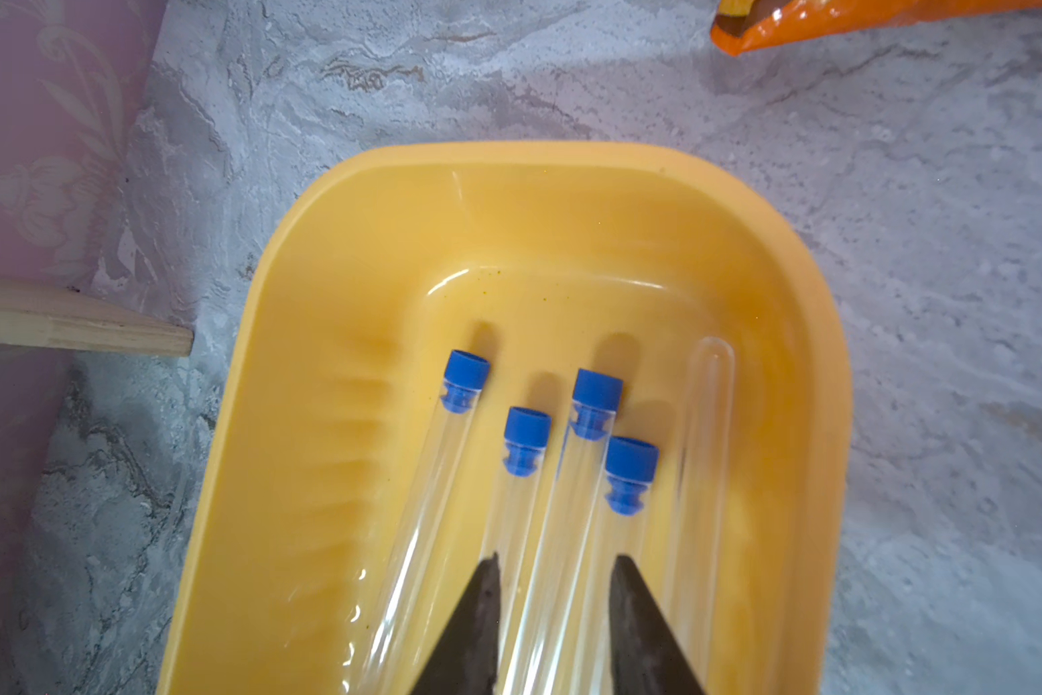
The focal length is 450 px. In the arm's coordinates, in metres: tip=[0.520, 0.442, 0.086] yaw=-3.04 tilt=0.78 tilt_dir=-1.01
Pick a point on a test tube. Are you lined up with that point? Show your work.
Test tube: at (595, 400)
Where the gripper would land, going straight down: (621, 532)
Error right in the picture ≈ -0.005 m
Error up in the picture ≈ 0.040 m
Picture right, in the arm's axes = (cos(yaw), sin(yaw)) = (cos(-3.04), sin(-3.04)) = (-0.995, -0.101)
Picture up, in the arm's axes = (-sin(yaw), cos(yaw)) = (0.101, -0.995)
Move = error right * picture right + error up * picture up = -0.005 * (-0.995, -0.101) + 0.040 * (0.101, -0.995) = (0.009, -0.039) m
New position = tip + move = (0.520, 0.442) + (0.009, -0.039) = (0.529, 0.403) m
Length of the move = sqrt(0.009^2 + (-0.039)^2) = 0.040 m
Lined up (within 0.02 m)? 0.040 >= 0.02, so no
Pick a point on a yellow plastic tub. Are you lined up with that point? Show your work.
Yellow plastic tub: at (555, 257)
Where the gripper would land, going straight down: (621, 532)
Error right in the picture ≈ -0.021 m
Error up in the picture ≈ 0.089 m
Picture right, in the arm's axes = (cos(yaw), sin(yaw)) = (cos(-3.04), sin(-3.04)) = (-0.995, -0.101)
Picture up, in the arm's axes = (-sin(yaw), cos(yaw)) = (0.101, -0.995)
Move = error right * picture right + error up * picture up = -0.021 * (-0.995, -0.101) + 0.089 * (0.101, -0.995) = (0.030, -0.086) m
New position = tip + move = (0.520, 0.442) + (0.030, -0.086) = (0.550, 0.356) m
Length of the move = sqrt(0.030^2 + (-0.086)^2) = 0.091 m
Lined up (within 0.02 m)? 0.091 >= 0.02, so no
